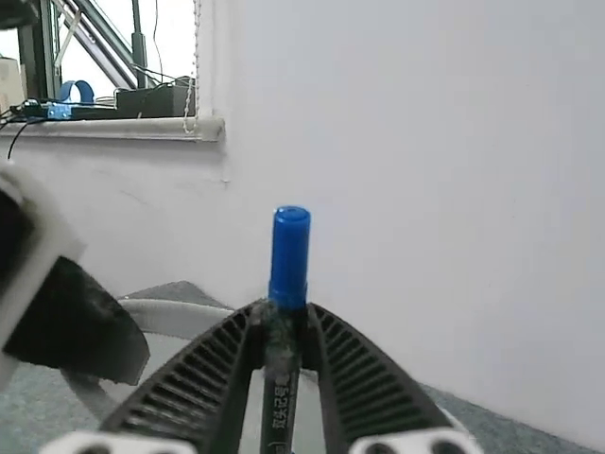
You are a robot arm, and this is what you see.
**Question:** The pale wall seen at 425,189 — depth? No need to be exact. Answer in a sentence.
**Answer:** The depth of the pale wall seen at 425,189 is 46 cm.

**Question:** In this picture, how far from the camera is the point at 409,294? No need to be exact. Answer in a sentence.
**Answer:** Along the camera's viewing axis, the point at 409,294 is 50 cm out.

**Question:** Estimate the distance from the camera to the point at 373,150. No need to be exact. Answer in a sentence.
**Answer:** The distance between the lens and the point at 373,150 is 49 cm.

**Question:** Which one's further back, the point at 368,222 or the point at 484,430? Answer in a sentence.
**Answer:** Of the point at 368,222 and the point at 484,430, the more remote from the camera is the point at 368,222.

**Question:** Does the point at 377,302 appear closer to the camera than the point at 579,292 in this picture?
**Answer:** No

**Question:** What's the z-distance of the point at 406,314 from the camera? No need to be exact. Answer in a sentence.
**Answer:** The camera is separated from the point at 406,314 by 51 cm.

**Question:** Give the 3D distance separating the point at 409,294 and the pale wall seen at 425,189. No need to be exact. Answer in a sentence.
**Answer:** Going straight from the point at 409,294 to the pale wall seen at 425,189 covers 13 cm.

**Question:** What's the as-the-crow-flies distance from the point at 484,430 to the point at 406,314? No need to be exact. Answer in a sentence.
**Answer:** From the point at 484,430 to the point at 406,314 it is 14 cm.

